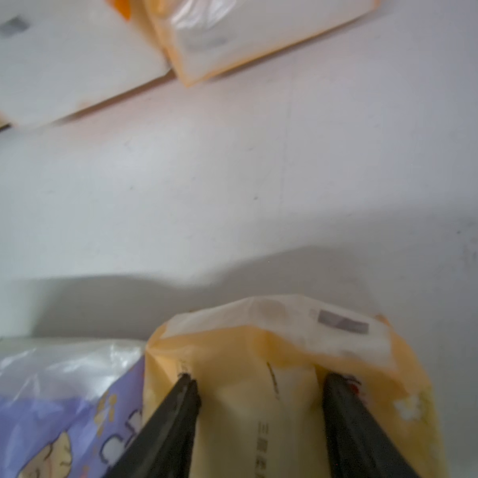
Query: What is the fingertip distance to the pale yellow plastic-wrapped tissue pack at pixel <230, 20>?
(1) 8cm (2) 14cm
Result: 2
